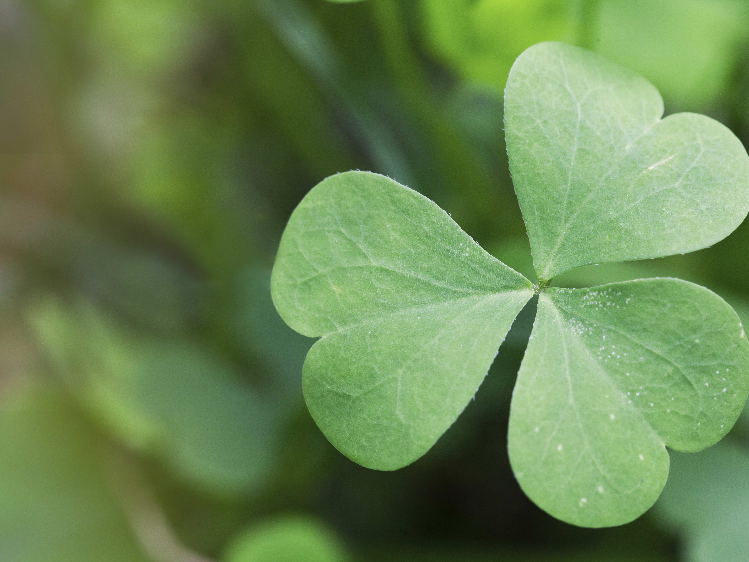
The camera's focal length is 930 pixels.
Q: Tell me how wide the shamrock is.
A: approximately 2.8 centimeters
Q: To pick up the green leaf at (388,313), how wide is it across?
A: approximately 1.7 centimeters
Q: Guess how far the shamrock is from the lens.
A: approximately 5.5 centimeters
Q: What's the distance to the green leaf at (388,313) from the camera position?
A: approximately 5.5 centimeters
